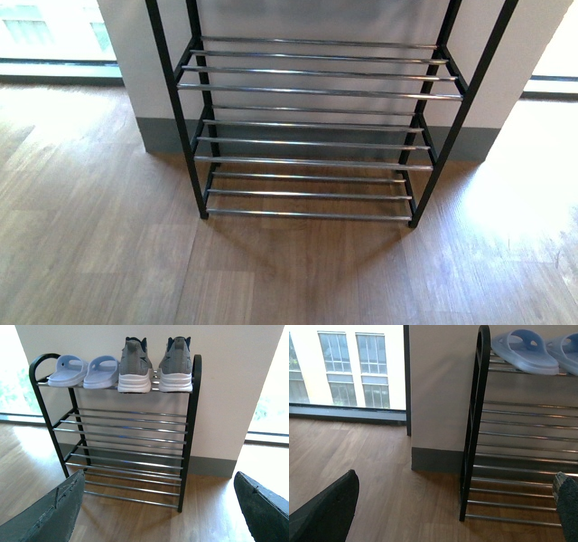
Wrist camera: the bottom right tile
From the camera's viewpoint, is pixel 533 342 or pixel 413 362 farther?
pixel 413 362

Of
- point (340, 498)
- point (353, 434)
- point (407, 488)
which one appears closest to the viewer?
point (340, 498)

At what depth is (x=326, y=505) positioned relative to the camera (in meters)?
0.076

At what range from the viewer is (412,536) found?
27.00 inches

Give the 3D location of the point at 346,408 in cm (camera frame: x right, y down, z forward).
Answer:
(-49.7, -14.0, 135.6)

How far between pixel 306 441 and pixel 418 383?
650mm

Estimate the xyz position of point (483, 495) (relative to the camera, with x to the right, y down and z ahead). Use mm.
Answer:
(167, 206, 804)

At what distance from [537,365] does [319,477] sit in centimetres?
80.6

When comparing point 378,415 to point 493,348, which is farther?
point 378,415

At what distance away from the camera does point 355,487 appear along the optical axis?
0.096 m

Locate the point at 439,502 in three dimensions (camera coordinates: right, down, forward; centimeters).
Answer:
(2.0, 22.4, 78.3)

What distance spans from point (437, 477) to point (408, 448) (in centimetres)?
20.9

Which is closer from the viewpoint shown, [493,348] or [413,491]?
[493,348]

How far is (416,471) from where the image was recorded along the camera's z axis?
901mm

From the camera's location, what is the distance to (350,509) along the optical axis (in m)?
0.091

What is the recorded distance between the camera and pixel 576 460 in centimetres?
84.0

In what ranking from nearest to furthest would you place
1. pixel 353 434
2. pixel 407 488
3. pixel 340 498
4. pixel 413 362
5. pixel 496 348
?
pixel 340 498
pixel 496 348
pixel 413 362
pixel 407 488
pixel 353 434

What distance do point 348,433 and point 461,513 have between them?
2.186 feet

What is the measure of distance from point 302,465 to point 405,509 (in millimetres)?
472

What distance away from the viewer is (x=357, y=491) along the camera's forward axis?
0.100m

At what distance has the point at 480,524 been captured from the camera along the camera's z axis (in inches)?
28.39

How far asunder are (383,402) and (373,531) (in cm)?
85.3

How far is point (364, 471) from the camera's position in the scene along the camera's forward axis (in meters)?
0.899
